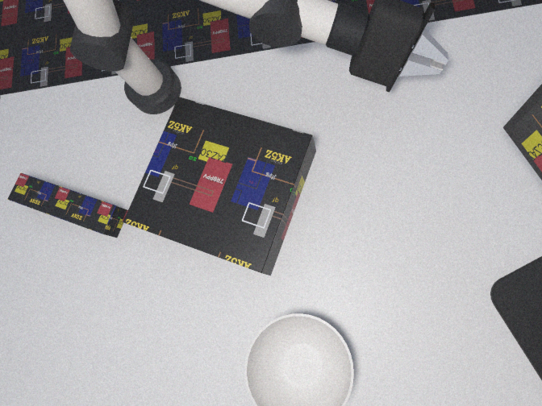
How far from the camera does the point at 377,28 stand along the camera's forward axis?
46.9 cm

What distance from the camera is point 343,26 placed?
0.478 metres

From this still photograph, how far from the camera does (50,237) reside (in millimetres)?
669

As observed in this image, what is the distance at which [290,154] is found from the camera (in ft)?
1.817

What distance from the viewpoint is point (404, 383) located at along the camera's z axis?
517mm

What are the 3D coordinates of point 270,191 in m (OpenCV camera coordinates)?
(0.000, -0.016, 0.547)

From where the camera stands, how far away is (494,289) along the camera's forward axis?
1.678 ft

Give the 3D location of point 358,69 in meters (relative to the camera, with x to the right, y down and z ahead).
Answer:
(0.116, -0.176, 0.518)

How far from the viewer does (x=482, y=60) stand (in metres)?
0.597

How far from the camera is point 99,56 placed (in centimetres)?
53.7

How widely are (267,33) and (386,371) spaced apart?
1.532ft

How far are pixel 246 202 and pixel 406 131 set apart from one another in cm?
26.7

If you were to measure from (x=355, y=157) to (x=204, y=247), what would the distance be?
26.0 cm

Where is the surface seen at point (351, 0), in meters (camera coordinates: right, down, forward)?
(0.325, -0.818, 1.588)

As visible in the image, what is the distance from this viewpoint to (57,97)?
0.732 meters
